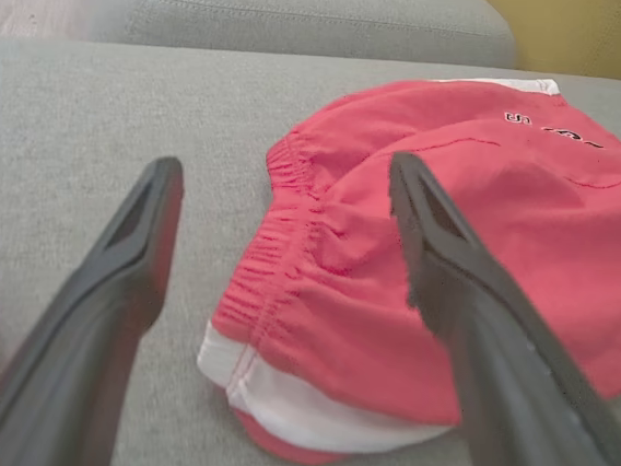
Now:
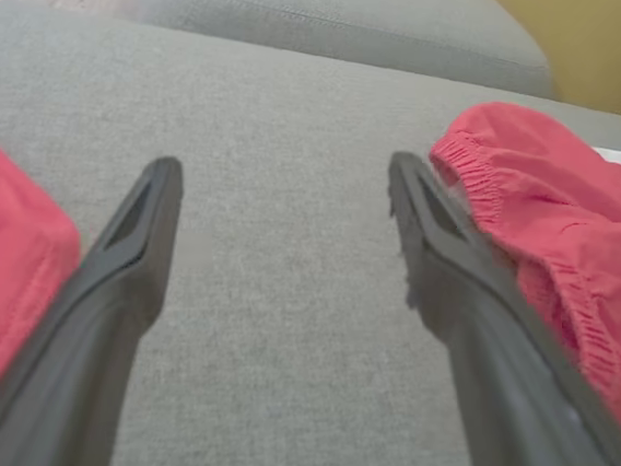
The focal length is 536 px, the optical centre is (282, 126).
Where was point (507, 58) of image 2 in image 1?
[468, 30]
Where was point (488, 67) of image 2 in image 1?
[449, 42]
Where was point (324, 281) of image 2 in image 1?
hidden
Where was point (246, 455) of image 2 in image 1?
out of view
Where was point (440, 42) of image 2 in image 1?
[397, 22]
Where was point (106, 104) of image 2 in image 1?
[30, 139]
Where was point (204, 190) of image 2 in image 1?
hidden
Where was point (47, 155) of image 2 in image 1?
out of view
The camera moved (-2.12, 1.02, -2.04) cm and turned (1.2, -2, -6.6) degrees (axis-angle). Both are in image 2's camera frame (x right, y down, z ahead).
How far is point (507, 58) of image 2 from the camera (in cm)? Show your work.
Same point in image 1: (468, 30)
Lens distortion: small
With the camera's turn undone = (468, 30) rotated by (-1.2, 2, 6.6) degrees = (498, 64)
Parallax in x = 498 - 507 = -9 px, too small to triangulate
Depth: about 71.9 cm
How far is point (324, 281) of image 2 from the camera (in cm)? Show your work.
Same point in image 1: hidden, so can't triangulate
Depth: about 23.4 cm
